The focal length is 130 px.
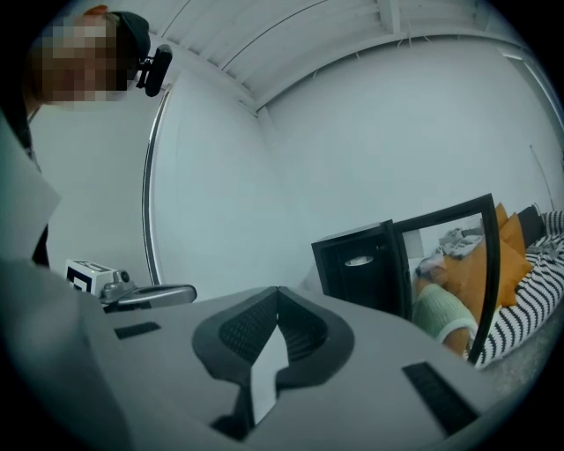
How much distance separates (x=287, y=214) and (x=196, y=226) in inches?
32.24

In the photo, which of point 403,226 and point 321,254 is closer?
point 403,226

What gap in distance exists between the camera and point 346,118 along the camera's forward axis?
95.3 cm

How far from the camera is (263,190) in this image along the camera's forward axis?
1082mm

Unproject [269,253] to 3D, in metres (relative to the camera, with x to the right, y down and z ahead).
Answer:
(-0.087, 0.202, 0.905)

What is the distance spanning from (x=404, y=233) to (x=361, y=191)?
643 millimetres

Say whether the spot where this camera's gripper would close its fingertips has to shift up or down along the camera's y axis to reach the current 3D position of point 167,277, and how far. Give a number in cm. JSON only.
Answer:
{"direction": "down", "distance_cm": 15.5}

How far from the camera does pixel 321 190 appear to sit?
44.08 inches

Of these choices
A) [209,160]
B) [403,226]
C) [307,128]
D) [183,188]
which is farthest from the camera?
[307,128]

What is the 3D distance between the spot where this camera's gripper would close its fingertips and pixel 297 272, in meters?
1.040

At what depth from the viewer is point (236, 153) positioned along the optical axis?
0.967 meters

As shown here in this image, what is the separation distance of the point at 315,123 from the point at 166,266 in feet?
5.137

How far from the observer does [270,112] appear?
55.21 inches

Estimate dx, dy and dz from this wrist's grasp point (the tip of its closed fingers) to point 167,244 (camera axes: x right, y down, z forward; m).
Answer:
(-0.465, 0.031, 0.345)

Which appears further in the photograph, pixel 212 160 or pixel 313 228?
pixel 313 228

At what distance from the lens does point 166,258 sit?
1.402 feet

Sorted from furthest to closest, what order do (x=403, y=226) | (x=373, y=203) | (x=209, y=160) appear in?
(x=373, y=203)
(x=209, y=160)
(x=403, y=226)

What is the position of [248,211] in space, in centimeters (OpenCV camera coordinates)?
(-22.7, -8.3, 87.8)

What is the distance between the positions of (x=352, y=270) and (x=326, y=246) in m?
0.364

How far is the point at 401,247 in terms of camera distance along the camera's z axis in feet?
1.314

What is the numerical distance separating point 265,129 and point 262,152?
409 mm

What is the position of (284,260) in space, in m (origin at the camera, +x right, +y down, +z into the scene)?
(0.019, 0.278, 1.000)

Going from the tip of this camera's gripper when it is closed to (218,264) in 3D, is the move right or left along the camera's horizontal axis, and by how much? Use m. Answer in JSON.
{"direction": "left", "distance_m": 0.303}

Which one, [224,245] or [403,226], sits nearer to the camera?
[403,226]

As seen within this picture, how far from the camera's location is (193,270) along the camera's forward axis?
1.644ft

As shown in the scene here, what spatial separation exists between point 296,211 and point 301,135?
792mm

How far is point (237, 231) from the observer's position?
762 mm
